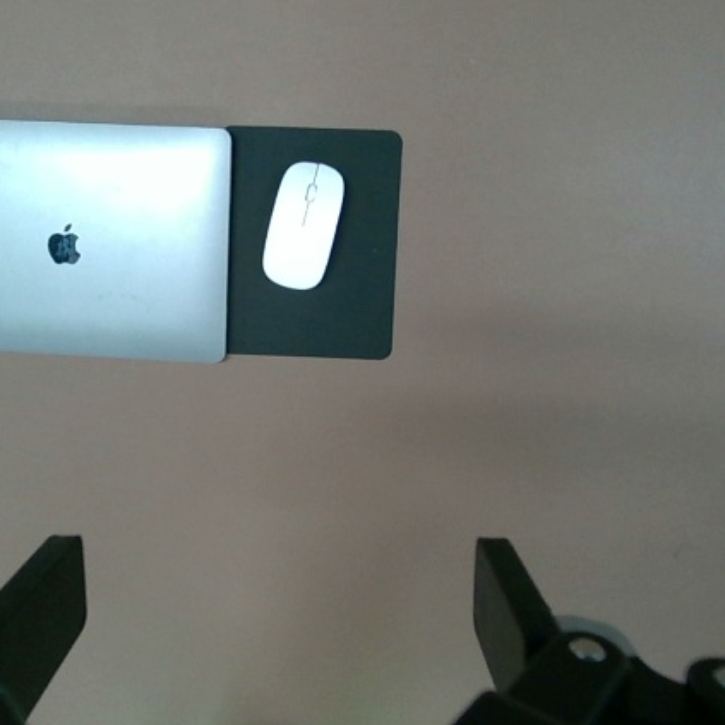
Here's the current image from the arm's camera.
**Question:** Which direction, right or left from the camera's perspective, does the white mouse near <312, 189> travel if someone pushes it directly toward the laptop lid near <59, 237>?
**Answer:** left

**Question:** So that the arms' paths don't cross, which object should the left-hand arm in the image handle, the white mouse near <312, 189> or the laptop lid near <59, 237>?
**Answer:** the laptop lid

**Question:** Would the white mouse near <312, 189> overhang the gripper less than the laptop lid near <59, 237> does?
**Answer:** yes

